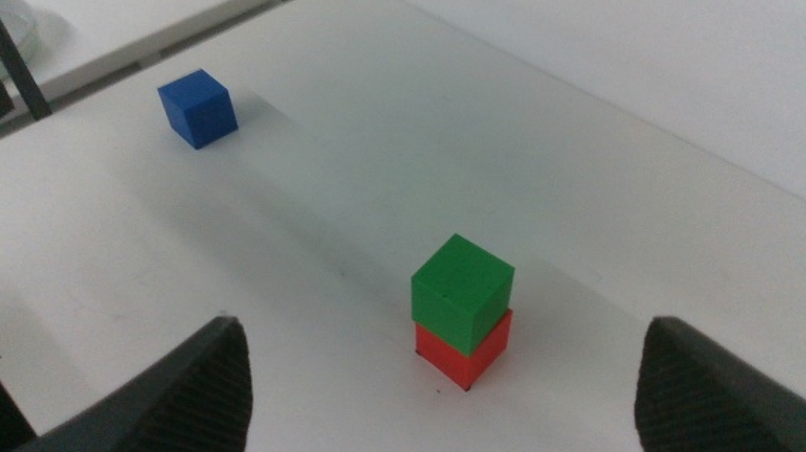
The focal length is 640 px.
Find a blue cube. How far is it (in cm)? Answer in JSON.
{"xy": [197, 104], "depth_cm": 61.9}
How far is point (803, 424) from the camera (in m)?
0.080
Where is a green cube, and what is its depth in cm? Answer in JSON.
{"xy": [461, 281], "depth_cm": 41.4}
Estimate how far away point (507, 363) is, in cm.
48.8
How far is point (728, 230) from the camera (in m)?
0.574
